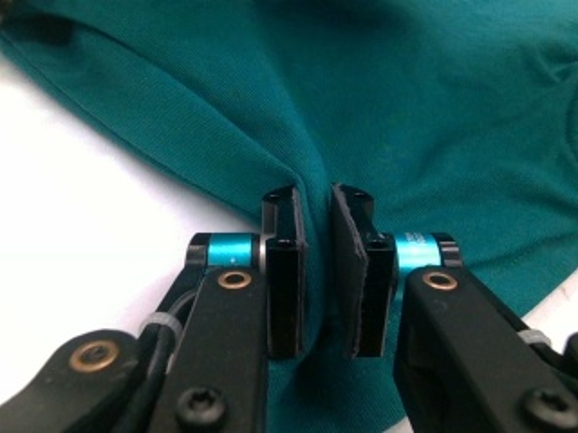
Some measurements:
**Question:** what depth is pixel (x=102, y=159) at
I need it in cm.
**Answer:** ~12.2 centimeters

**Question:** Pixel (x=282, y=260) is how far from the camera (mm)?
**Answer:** ~78 millimeters

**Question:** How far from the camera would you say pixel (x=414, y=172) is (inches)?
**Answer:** ~5.2 inches

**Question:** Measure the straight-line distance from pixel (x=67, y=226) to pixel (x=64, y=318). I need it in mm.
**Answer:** ~27 millimeters

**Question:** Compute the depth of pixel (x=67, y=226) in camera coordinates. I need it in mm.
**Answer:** ~110 millimeters

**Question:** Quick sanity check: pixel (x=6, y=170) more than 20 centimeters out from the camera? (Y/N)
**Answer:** N

